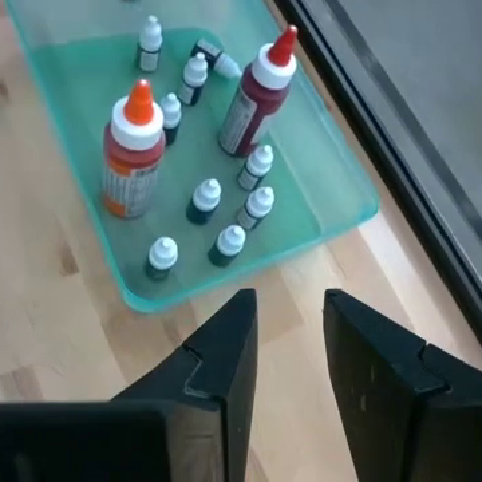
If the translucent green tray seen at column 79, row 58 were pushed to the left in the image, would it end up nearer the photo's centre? no
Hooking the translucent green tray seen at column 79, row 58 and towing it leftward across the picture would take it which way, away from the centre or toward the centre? away from the centre
